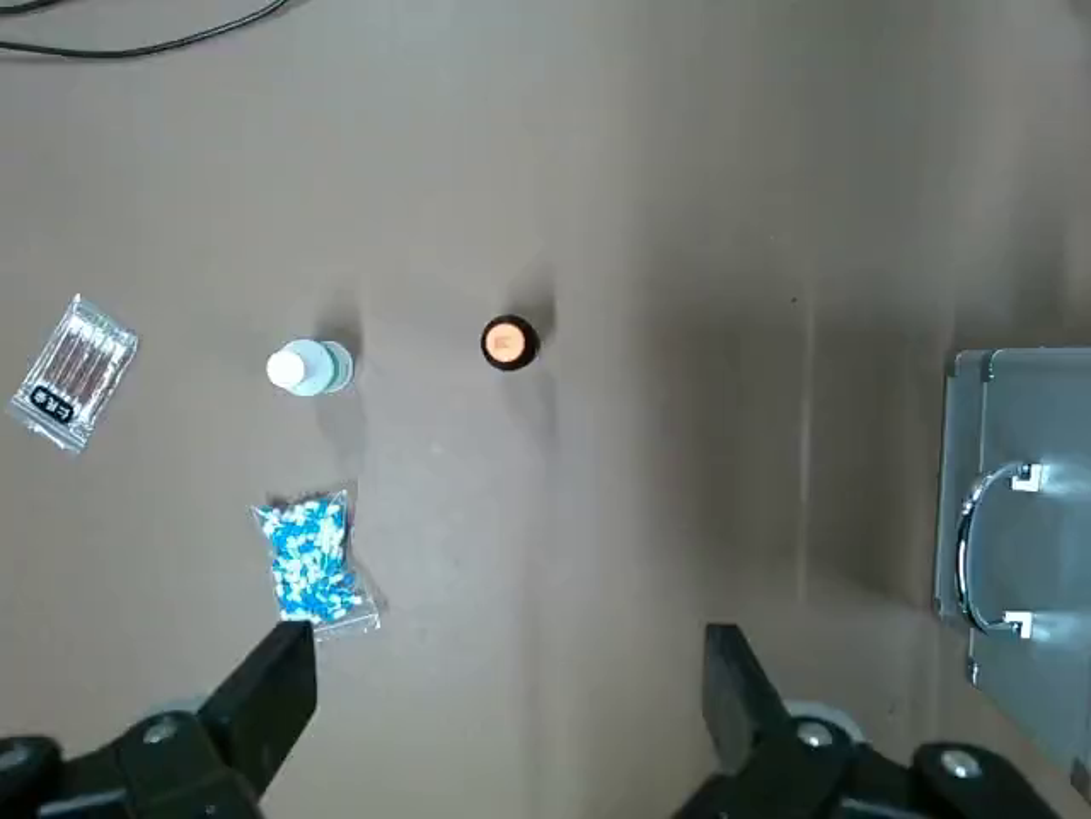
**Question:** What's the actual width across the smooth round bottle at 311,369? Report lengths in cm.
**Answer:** 4.8

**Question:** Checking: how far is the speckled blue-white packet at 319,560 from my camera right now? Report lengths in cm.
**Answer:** 61.6

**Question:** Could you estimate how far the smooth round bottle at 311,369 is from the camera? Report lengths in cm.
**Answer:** 52.7

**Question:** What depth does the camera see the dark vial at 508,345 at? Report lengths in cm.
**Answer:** 51.0

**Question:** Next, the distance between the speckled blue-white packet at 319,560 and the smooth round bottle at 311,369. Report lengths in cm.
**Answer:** 19.5

